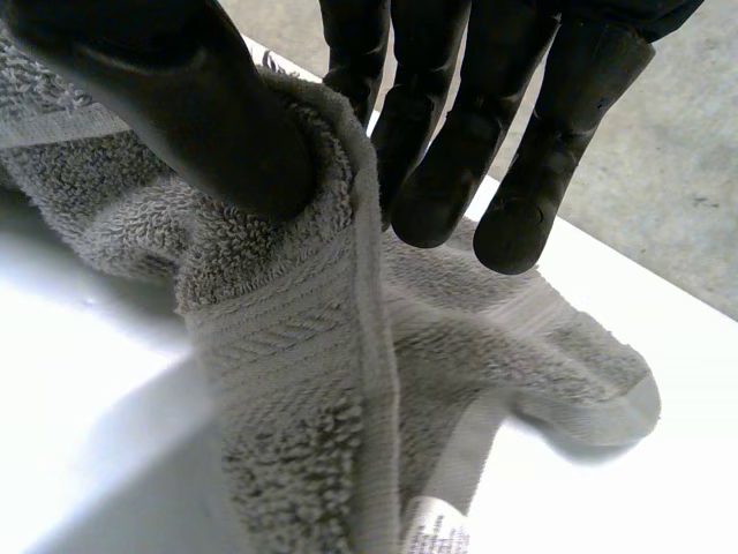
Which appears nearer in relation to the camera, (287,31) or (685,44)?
(685,44)

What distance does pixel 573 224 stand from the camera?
65.5 cm

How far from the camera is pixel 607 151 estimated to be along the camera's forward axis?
2.006ft

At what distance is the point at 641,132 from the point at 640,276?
0.617 ft

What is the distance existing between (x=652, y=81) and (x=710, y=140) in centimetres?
10.2

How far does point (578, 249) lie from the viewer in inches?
22.70

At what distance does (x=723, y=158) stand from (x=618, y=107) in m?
0.138

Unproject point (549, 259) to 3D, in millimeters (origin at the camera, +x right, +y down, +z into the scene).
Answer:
(209, -16, 515)

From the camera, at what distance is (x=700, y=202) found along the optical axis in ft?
1.899

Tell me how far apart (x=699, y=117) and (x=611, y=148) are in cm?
9.9

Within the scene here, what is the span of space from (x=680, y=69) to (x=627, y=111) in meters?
0.069

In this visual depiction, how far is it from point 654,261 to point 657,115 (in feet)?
0.630

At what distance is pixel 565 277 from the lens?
1.609 ft

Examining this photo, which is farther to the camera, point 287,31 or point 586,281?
point 287,31

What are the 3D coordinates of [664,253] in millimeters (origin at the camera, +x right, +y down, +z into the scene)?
(408, -27, 613)

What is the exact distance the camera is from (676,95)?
56.0 cm

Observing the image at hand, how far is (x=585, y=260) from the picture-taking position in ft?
1.822

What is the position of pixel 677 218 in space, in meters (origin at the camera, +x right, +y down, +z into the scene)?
(0.414, -0.072, 0.596)

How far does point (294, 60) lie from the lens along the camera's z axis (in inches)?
30.94

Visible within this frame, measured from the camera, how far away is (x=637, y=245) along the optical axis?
24.65 inches
